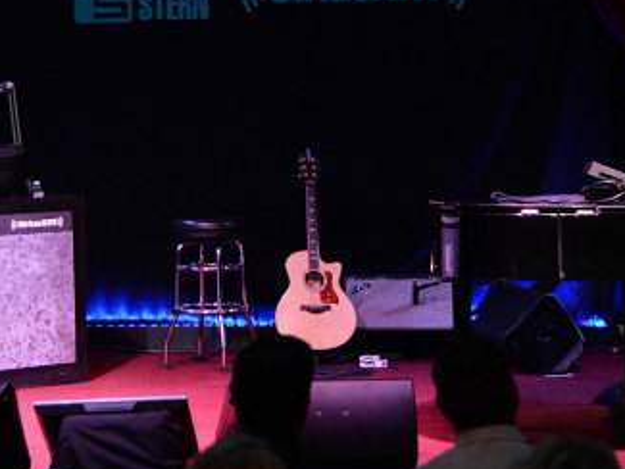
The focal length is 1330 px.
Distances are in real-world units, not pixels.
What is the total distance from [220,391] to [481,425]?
436cm

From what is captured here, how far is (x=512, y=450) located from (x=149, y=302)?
629 centimetres

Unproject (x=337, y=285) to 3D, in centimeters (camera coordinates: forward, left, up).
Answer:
(811, -15, -31)

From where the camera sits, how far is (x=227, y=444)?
8.10 feet

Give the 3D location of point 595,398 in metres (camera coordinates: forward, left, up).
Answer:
(7.03, -1.47, -0.85)

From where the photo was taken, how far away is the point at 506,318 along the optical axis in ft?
27.0

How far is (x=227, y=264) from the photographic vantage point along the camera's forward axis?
8.90m

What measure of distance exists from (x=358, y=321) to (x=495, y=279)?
7.51 ft

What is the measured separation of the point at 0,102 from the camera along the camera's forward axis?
30.3 feet

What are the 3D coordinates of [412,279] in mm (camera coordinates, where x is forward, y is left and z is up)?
(8638, -644, -290)

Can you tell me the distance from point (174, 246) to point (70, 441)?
171 inches

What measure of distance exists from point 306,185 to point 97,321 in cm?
203

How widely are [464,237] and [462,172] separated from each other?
2756 mm

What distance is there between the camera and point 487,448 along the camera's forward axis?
3.14 meters

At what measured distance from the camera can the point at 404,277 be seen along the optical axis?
866 cm

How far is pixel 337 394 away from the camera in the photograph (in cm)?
480

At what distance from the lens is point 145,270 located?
9.23m

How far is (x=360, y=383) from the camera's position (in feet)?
15.9
